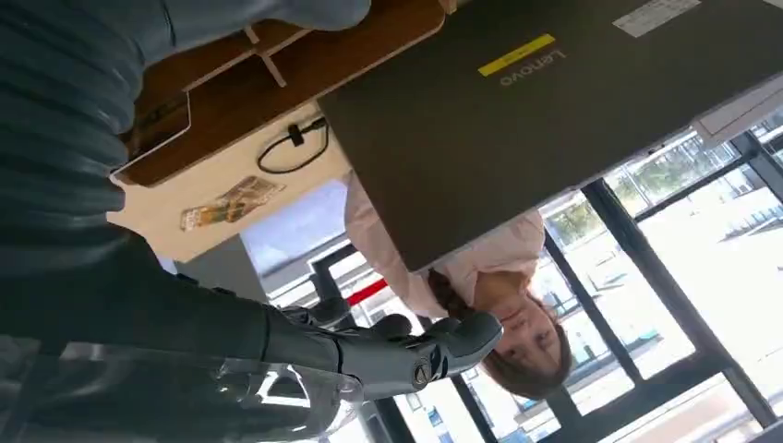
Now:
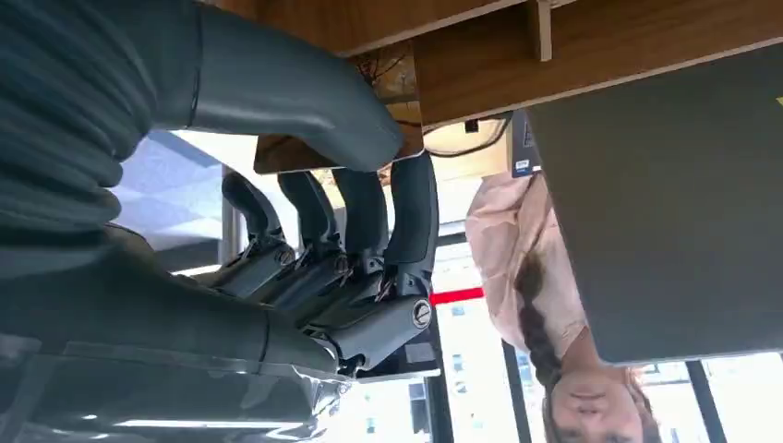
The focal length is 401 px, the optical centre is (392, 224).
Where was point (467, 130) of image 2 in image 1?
[295, 144]
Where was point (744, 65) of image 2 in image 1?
[455, 50]
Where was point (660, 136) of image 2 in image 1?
[416, 110]
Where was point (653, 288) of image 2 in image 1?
[431, 211]
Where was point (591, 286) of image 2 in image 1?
[394, 225]
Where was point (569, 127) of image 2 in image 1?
[357, 121]
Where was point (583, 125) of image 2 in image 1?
[366, 117]
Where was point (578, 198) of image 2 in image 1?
[373, 169]
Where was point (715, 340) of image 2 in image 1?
[470, 229]
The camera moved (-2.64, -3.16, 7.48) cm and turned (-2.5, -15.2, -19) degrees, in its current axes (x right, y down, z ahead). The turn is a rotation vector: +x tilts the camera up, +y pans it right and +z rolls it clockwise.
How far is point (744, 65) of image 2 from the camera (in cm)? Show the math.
Same point in image 1: (455, 50)
Lens distortion: small
Corrected for the turn = (455, 50) rotated by (2.5, 15.2, 19) degrees = (638, 63)
Shift in x = 638 - 744 = -106 px
Pixels from centre = 638 - 392 = 246 px
Depth = (focal length * move right - pixels from centre * move ahead) / shift = (401 * (-2.64) - 246 * 7.48) / (-106) = (-1058.64 - 1840.08) / (-106) = -2898.72 / (-106) = 27.3 cm
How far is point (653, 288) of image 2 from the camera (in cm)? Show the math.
Same point in image 1: (431, 211)
Lens distortion: small
Corrected for the turn = (431, 211) rotated by (2.5, 15.2, 19) degrees = (547, 225)
Shift in x = 547 - 653 = -106 px
Pixels from centre = 547 - 392 = 155 px
Depth = (focal length * move right - pixels from centre * move ahead) / shift = (401 * (-2.64) - 155 * 7.48) / (-106) = (-1058.64 - 1159.4) / (-106) = -2218.04 / (-106) = 20.9 cm
